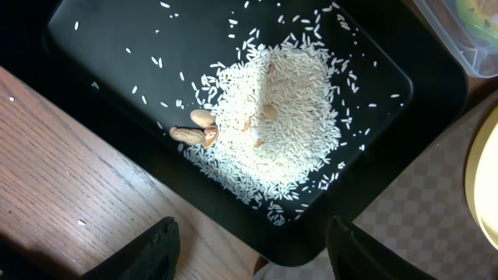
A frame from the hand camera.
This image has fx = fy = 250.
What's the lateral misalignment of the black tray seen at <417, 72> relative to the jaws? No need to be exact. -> For the black tray seen at <417, 72>: 13cm to the right.
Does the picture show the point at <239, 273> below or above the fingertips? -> The point at <239, 273> appears below the fingertips in the picture.
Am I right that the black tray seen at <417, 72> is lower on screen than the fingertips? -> No.
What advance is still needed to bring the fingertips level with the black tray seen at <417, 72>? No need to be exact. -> 12cm more.
